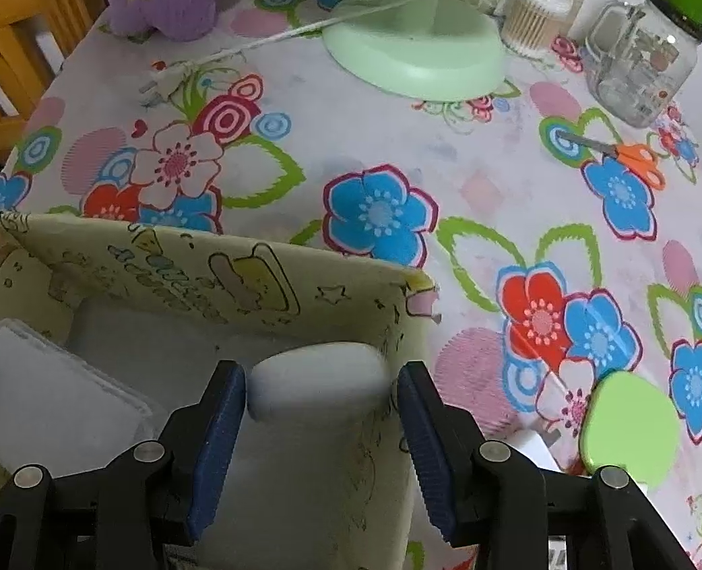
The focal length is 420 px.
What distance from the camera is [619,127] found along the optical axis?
1.073ft

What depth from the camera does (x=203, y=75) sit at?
0.980 ft

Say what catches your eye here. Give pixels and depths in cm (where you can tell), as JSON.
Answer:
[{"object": "glass jar", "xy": [646, 62]}, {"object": "cotton-swab tub", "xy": [536, 15], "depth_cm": 30.3}, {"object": "green fan", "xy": [410, 56], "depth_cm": 29.8}, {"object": "green lid", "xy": [629, 432], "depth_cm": 21.4}]

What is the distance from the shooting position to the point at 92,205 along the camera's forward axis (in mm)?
247

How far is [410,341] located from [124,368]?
0.16 m

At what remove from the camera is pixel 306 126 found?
11.22 inches

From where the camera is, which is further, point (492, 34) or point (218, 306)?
point (492, 34)

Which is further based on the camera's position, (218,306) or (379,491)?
(218,306)

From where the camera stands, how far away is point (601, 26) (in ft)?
1.03

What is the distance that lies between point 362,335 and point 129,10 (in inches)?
14.06

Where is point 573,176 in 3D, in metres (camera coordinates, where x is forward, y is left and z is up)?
(0.292, -0.181, 0.085)

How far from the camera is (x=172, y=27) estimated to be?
30.0cm

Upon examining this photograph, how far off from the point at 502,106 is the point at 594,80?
13.2 cm

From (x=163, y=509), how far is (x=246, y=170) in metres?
0.24

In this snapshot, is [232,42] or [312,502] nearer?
[312,502]

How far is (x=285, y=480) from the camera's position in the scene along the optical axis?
0.19 meters

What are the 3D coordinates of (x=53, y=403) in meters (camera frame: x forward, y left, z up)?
(0.117, 0.106, -0.044)

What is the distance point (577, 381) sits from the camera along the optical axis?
232 mm
